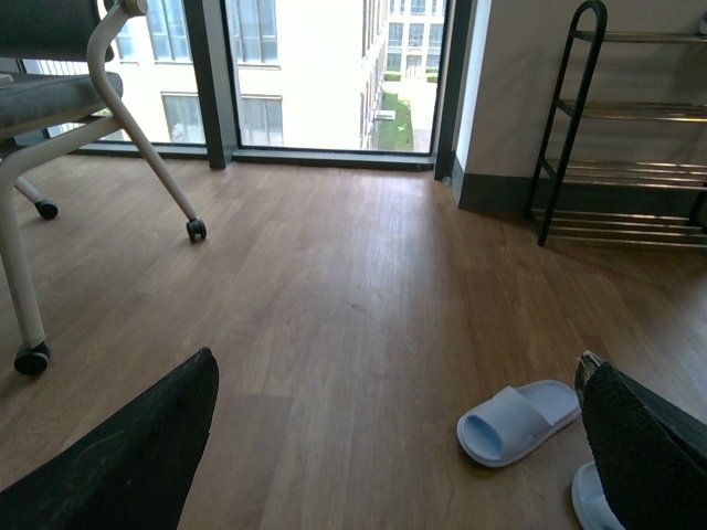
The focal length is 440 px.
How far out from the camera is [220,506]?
552 millimetres

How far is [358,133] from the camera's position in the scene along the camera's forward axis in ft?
6.009

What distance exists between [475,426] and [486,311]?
305 mm

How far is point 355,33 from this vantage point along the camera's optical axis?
1.643 meters

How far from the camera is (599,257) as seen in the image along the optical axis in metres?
1.042

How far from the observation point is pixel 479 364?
74.3 centimetres

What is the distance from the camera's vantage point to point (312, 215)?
4.207 ft

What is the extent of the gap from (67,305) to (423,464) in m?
0.790

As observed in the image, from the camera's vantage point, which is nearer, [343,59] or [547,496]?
[547,496]

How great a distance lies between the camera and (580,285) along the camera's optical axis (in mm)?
940

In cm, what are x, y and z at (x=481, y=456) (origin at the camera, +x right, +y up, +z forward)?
(16.7, -24.4, 57.7)

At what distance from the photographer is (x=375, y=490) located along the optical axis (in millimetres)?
565

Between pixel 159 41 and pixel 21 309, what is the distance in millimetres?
1409

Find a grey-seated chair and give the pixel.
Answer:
[66,101]

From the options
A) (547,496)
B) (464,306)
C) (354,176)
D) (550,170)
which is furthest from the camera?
(354,176)

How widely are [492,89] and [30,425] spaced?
3.967 ft

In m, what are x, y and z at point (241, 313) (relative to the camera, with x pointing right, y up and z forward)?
(-0.225, -0.083, 0.883)

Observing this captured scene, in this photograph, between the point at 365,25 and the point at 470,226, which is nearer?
the point at 470,226
